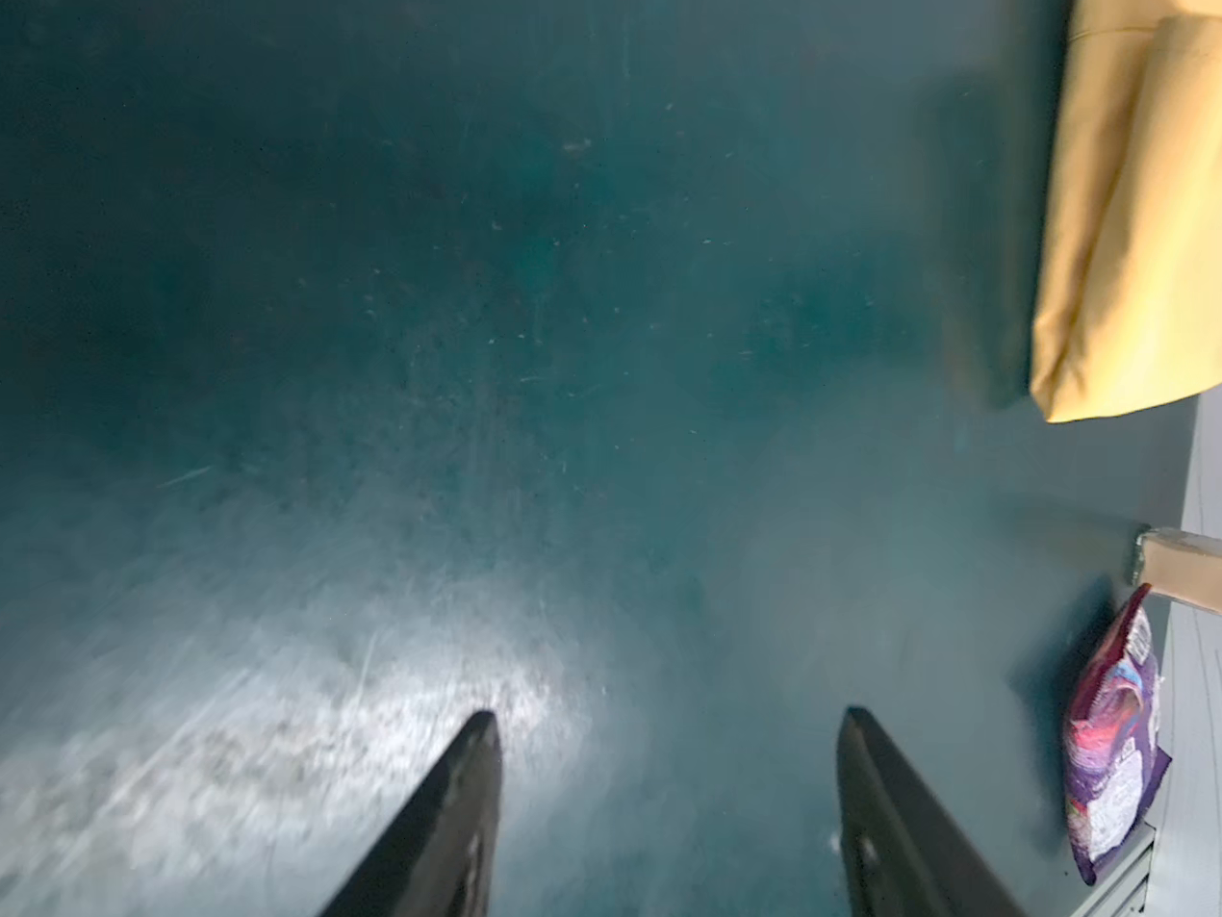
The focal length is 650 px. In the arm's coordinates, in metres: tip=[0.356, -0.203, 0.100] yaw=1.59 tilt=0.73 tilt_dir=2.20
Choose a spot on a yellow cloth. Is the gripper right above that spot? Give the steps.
Yellow cloth: pixel (1173, 296)
Going straight down, the gripper lands at: (450, 575)
Error right in the image ≈ 0.351 m
Error up in the image ≈ 0.076 m
Image right, in the arm's axes = (cos(yaw), sin(yaw)) = (cos(1.59), sin(1.59)) = (-0.019, 1.000)
Image up, in the arm's axes = (-sin(yaw), cos(yaw)) = (-1.000, -0.019)
Move = error right × image right + error up × image up = 0.351 × (-0.019, 1.000) + 0.076 × (-1.000, -0.019) = (-0.083, 0.350) m
Target = tip + move = (0.356, -0.203) + (-0.083, 0.350) = (0.273, 0.147) m
Distance to move = √((-0.083)² + 0.350²) = 0.360 m
Lined up (within 0.02 m)? 0.360 ≥ 0.02, so no
